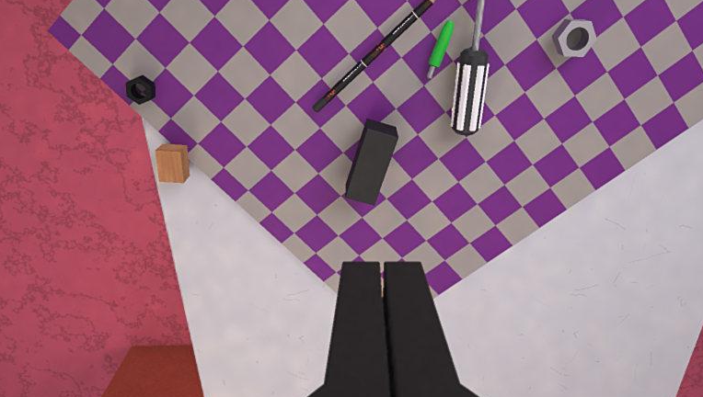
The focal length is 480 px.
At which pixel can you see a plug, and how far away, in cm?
(440, 48), 36.9 cm

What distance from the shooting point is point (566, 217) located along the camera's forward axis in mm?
445

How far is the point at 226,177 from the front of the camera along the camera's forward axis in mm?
428

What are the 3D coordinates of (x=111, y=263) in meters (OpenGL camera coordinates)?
(-0.752, -0.204, -1.522)

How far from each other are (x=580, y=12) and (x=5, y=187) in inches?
62.13

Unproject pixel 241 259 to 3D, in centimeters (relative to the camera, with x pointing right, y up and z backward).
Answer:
(-10.7, -5.9, -46.9)

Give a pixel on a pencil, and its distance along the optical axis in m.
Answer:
[375, 51], 0.373 m

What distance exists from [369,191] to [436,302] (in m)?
0.16

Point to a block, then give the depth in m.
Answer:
[371,162], 0.389 m

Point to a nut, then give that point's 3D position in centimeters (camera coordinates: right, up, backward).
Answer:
[582, 43], at (17.7, 11.9, -36.8)

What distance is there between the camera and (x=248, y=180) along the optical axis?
429 mm

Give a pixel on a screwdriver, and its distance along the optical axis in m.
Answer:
(471, 79), 0.366 m

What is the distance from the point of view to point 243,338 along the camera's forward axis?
0.51 metres

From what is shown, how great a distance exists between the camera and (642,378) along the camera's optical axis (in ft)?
1.75

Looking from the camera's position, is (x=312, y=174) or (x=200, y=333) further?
(x=200, y=333)

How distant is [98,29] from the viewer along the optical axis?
37.5cm

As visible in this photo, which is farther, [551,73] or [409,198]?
[409,198]

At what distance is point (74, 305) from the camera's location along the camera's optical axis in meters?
1.60

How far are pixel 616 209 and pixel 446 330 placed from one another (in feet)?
0.67

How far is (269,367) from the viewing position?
0.53 meters

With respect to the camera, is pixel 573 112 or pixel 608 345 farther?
pixel 608 345

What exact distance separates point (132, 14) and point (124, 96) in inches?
2.57
